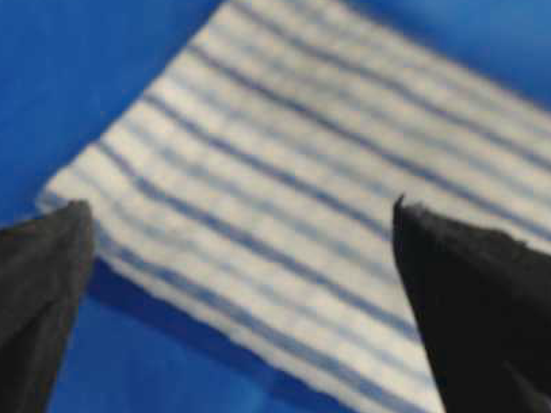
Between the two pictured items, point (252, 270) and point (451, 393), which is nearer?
point (451, 393)

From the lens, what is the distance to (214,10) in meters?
0.331

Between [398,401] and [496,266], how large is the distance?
0.154 meters

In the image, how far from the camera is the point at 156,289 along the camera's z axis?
26.6 centimetres

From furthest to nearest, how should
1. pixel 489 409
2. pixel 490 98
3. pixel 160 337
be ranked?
pixel 490 98 > pixel 160 337 > pixel 489 409

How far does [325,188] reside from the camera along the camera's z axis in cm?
29.4

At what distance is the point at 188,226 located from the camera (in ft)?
0.916

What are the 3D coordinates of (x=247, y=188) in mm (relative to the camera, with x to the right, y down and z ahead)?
(-10, -6, 289)

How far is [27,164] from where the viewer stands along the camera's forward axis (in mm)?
282

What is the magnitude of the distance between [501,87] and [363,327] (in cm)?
11.6

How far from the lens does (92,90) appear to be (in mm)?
302

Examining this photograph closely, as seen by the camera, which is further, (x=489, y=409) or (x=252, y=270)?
(x=252, y=270)

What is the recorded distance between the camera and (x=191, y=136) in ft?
0.976

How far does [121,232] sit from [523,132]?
5.90 inches

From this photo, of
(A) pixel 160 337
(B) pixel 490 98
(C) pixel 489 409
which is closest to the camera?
(C) pixel 489 409

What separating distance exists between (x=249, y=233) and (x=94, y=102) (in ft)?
0.243

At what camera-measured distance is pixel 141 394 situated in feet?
0.820

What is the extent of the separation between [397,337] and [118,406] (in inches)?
3.43

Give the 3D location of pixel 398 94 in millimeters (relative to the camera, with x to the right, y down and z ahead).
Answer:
(45, -41, 319)

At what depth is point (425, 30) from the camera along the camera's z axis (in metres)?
0.340

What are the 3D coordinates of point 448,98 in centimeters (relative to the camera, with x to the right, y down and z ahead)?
(6.4, -4.0, 32.1)

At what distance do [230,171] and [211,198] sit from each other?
0.042 feet
